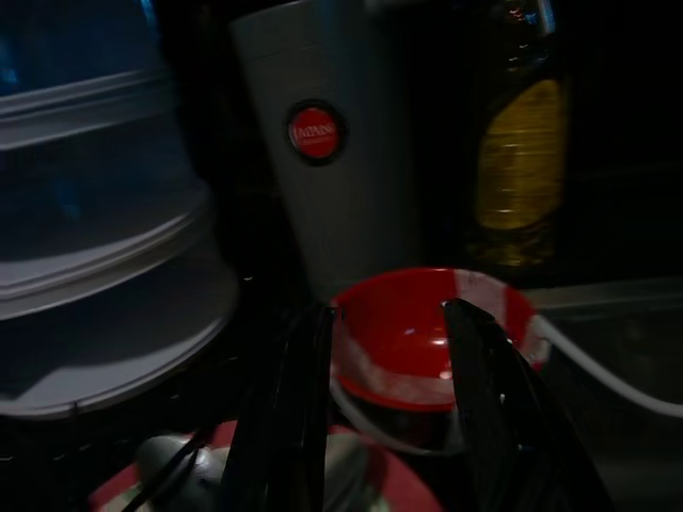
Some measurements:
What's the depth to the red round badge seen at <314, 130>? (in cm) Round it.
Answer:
31 cm.
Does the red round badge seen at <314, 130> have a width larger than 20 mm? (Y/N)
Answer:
Y.
